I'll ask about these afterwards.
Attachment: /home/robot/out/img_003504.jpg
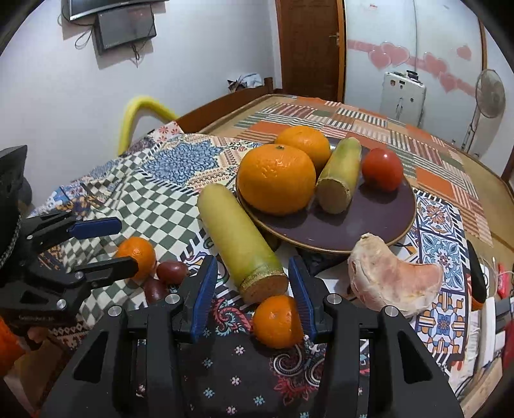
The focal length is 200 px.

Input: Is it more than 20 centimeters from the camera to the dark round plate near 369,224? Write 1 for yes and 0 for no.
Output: 0
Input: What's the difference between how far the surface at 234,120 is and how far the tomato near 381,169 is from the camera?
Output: 72.1 centimeters
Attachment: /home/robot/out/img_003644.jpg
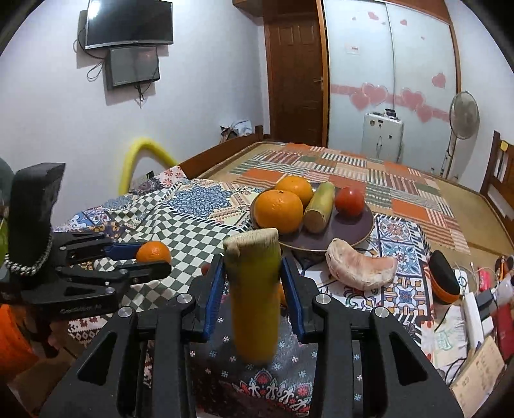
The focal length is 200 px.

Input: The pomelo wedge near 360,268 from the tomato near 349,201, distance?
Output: 11.9 centimeters
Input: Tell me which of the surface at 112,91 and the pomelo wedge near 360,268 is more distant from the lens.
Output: the surface at 112,91
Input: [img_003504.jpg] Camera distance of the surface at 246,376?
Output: 9.4 centimeters
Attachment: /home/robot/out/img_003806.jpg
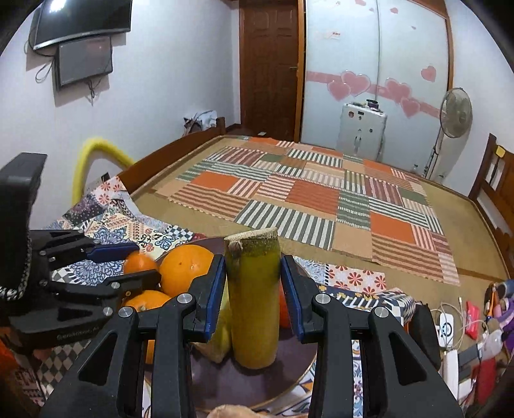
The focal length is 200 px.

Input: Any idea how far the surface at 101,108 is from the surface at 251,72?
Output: 197.9 centimeters
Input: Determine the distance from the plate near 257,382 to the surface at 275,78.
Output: 270.5 centimeters
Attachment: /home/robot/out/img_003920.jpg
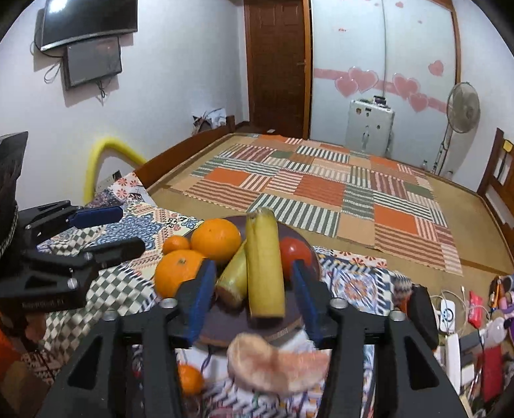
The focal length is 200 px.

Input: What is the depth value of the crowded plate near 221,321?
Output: 19.0 centimeters
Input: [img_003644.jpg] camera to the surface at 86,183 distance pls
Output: 90.6 centimeters
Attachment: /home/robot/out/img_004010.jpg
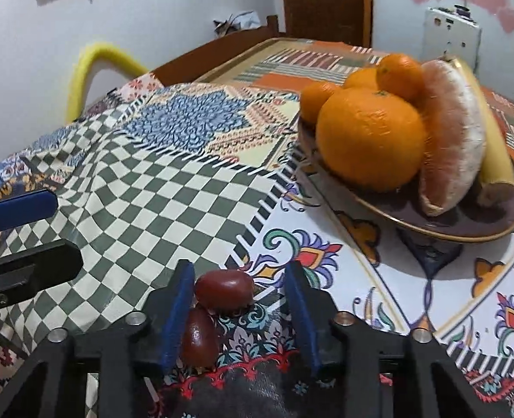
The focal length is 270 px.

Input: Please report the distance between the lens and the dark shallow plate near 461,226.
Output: 12.2 centimeters
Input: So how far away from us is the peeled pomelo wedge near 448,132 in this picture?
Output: 11.4 centimeters
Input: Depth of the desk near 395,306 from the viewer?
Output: 11.4 centimeters
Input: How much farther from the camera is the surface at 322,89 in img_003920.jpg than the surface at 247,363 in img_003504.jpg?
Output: 155.1 centimeters
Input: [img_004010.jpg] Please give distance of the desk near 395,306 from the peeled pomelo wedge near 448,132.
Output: 9.5 centimeters
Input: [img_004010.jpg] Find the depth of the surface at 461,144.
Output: 10.6 centimeters
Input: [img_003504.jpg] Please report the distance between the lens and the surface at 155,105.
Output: 111.0 centimeters
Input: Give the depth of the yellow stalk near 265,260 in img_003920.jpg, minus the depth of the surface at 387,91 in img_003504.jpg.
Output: -86.2 centimeters
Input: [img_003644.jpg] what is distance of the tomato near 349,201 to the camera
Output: 27.4 centimeters
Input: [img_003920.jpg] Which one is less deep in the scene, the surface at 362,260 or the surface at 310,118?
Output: the surface at 362,260
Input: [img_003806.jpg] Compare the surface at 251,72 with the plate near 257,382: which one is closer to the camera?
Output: the plate near 257,382
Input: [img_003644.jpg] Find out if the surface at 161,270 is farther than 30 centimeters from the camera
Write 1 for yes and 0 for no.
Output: 0
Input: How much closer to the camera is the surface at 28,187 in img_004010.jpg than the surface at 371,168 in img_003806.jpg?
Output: 71.3 centimeters
